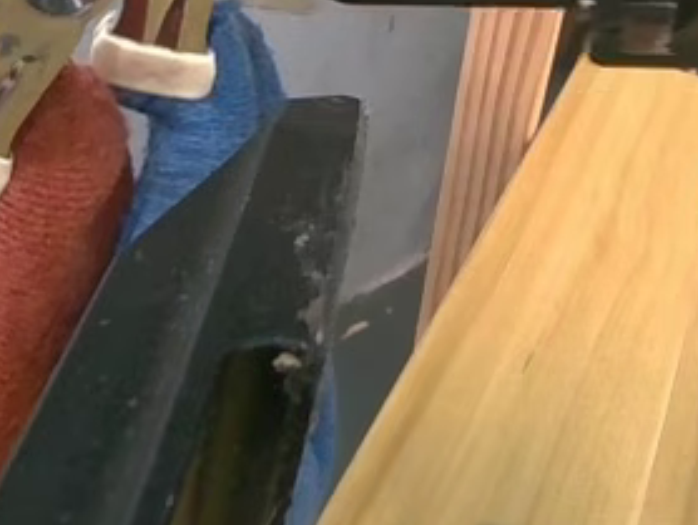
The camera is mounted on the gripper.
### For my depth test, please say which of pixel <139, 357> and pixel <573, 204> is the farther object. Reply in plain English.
That's pixel <573, 204>.

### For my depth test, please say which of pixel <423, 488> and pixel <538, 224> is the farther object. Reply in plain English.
That's pixel <538, 224>.

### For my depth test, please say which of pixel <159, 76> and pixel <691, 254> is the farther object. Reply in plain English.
That's pixel <691, 254>.

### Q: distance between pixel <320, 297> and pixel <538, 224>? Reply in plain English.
~36.1 cm

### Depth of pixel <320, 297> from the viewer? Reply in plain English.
That's 7.1 cm.

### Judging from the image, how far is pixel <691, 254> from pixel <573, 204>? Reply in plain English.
Roughly 5.8 cm in a straight line.

